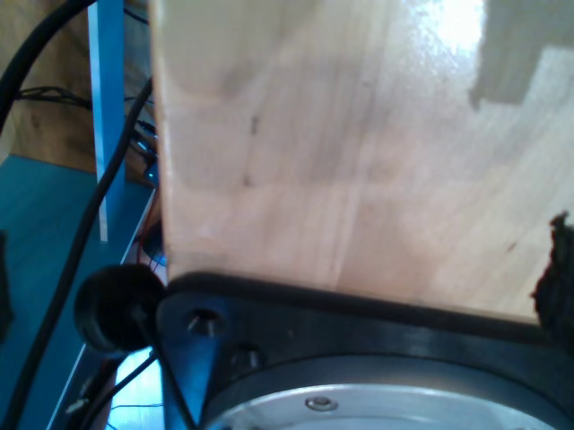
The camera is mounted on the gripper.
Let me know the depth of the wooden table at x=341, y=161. 10.8 cm
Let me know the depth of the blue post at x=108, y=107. 87.0 cm
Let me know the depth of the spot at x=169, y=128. 10.7 cm
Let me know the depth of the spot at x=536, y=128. 9.9 cm
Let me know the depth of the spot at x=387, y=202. 11.3 cm
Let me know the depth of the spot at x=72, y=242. 101.3 cm
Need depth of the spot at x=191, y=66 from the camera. 9.8 cm
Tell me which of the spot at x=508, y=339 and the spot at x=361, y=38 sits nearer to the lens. the spot at x=361, y=38
